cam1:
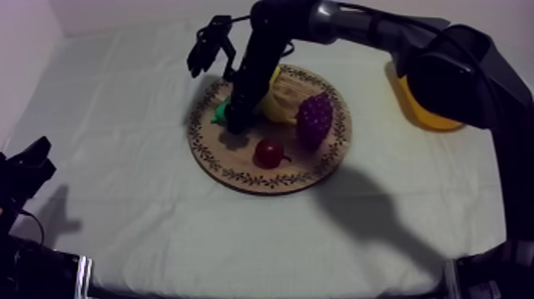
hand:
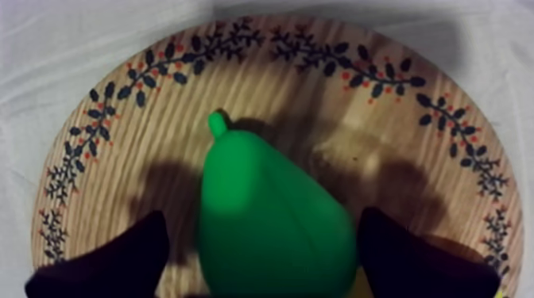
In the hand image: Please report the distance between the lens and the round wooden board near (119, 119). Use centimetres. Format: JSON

{"answer_cm": 13.9}

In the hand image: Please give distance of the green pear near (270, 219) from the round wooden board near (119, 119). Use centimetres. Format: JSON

{"answer_cm": 9.4}

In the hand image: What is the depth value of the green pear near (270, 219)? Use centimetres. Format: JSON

{"answer_cm": 9.6}

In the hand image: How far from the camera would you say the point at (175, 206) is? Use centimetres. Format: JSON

{"answer_cm": 14.5}

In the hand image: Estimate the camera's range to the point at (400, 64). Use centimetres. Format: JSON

{"answer_cm": 13.5}

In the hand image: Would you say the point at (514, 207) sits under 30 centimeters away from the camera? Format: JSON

{"answer": true}

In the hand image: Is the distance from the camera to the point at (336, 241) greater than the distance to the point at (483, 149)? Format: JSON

{"answer": false}

